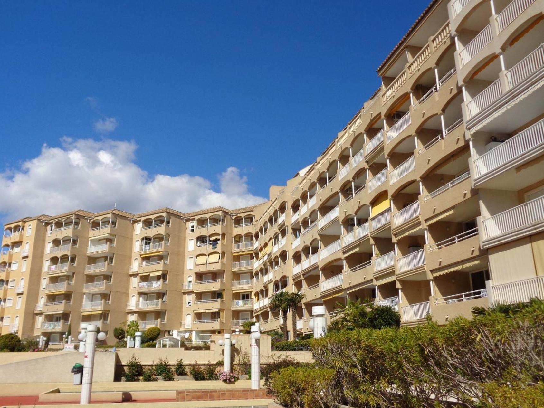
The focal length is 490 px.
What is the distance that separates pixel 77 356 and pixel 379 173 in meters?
20.9

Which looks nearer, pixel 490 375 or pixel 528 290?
pixel 490 375

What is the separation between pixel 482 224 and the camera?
20.5 m

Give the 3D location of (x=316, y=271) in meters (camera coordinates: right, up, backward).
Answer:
(3.83, -5.88, -42.43)

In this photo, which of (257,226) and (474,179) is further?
(257,226)

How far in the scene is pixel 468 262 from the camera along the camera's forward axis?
71.6ft

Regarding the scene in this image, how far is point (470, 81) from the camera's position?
2299cm

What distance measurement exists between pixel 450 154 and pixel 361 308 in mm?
8707

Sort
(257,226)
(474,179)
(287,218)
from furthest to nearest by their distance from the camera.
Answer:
(257,226) > (287,218) > (474,179)

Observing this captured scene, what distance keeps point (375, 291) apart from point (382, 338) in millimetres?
23732

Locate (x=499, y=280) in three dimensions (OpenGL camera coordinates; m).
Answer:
(8.91, -3.02, -19.40)

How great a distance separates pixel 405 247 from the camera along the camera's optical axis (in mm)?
28840

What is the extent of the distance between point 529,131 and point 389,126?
13.3m

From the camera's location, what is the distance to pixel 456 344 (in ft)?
29.4

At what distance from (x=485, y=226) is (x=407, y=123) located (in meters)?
10.1

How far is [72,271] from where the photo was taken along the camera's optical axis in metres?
63.8

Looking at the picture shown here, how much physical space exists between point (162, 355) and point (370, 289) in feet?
49.4

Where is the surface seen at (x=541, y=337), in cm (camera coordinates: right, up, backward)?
(410, -204, -753)

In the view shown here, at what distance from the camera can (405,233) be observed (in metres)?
27.6

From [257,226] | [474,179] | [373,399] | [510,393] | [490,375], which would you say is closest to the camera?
[510,393]

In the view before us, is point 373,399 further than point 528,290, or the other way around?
point 528,290

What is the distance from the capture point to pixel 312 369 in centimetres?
1341

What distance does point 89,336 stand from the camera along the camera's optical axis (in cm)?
1786
